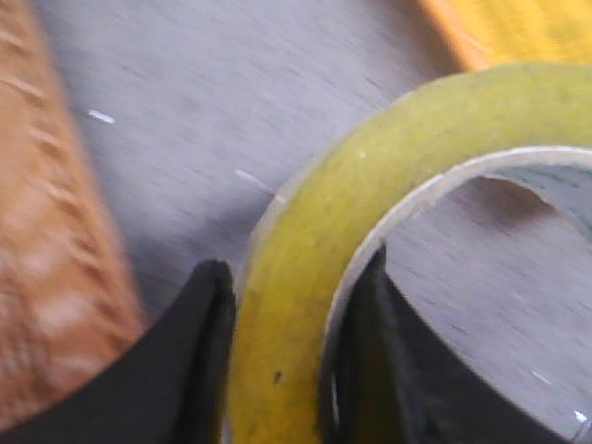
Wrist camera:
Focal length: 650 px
Prompt: Which has the larger depth value, the point at (332, 45) or the point at (123, 324)?
Response: the point at (332, 45)

Prompt: Which is further into the scene, the point at (543, 179) or the point at (512, 352)?
Response: the point at (512, 352)

Prompt: Give me the depth of the point at (308, 419).
Response: 110 mm

Prompt: How far is the point at (422, 381) from where the picture was taken?
Response: 82 mm

Prompt: need distance the point at (29, 229) to the point at (543, 179)
Response: 197 mm

Prompt: Tell me the distance between the camera and the point at (29, 229).
Response: 255 mm

Prompt: Estimate the distance that separates the point at (422, 381) and the point at (123, 324).
Response: 154 mm

